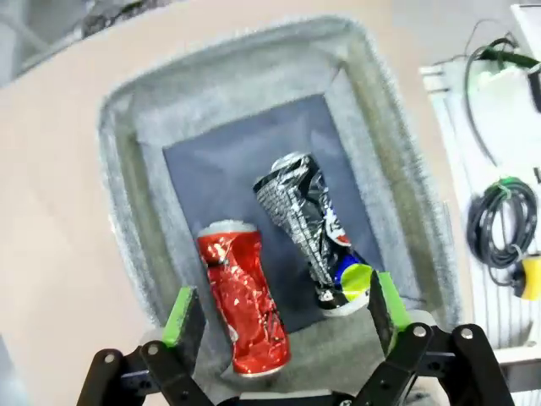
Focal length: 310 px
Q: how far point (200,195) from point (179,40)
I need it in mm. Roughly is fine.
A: 173mm
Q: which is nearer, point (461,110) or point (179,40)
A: point (179,40)
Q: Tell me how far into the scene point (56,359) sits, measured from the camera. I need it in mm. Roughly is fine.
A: 276mm
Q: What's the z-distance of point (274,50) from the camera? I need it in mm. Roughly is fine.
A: 246mm
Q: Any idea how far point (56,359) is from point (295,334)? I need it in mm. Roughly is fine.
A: 291mm
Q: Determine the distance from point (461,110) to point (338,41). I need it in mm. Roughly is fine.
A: 306mm
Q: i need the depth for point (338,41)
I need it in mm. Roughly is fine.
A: 246mm
